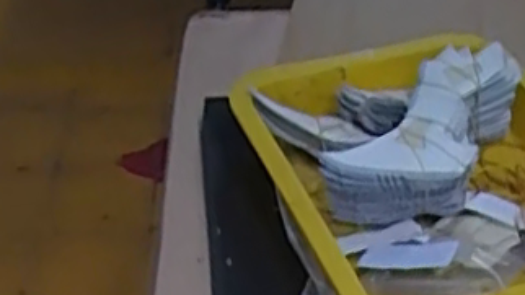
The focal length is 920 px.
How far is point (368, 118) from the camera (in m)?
0.54
